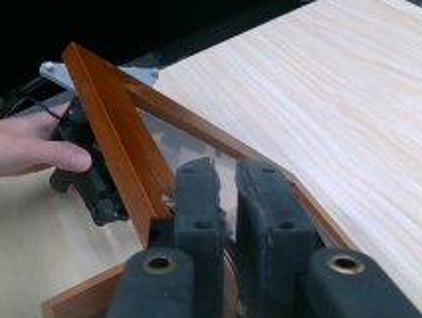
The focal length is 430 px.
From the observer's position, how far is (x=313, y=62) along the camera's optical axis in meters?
0.508

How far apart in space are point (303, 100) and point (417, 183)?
0.149 m

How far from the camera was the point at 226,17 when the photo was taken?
115.5cm

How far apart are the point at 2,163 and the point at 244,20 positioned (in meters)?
0.969

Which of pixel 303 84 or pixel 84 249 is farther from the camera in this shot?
pixel 303 84

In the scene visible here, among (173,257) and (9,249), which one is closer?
(173,257)

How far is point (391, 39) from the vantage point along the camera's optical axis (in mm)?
511

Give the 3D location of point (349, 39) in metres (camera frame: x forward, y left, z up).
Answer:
(0.527, -0.165, 0.143)

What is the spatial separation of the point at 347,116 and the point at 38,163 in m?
0.296

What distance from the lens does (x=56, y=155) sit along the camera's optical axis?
32.5cm

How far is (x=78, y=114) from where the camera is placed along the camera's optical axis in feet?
1.064

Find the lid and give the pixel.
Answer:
(110,130)

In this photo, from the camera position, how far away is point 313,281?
0.071 metres

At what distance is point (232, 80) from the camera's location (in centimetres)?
51.3

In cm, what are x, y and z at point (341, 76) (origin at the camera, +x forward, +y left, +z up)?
(48.1, -14.2, 9.0)

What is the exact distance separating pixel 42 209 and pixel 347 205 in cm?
28.9

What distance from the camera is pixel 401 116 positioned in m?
0.425

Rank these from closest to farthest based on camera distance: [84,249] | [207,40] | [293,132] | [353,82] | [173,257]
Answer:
1. [173,257]
2. [84,249]
3. [293,132]
4. [353,82]
5. [207,40]
